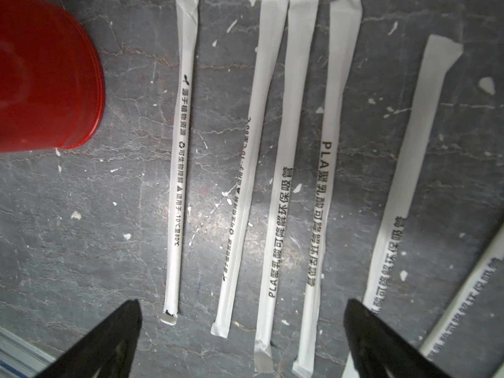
[request] Tell me the gap between the fingertips and the red can. (Unit: m)
[reply] 0.149 m
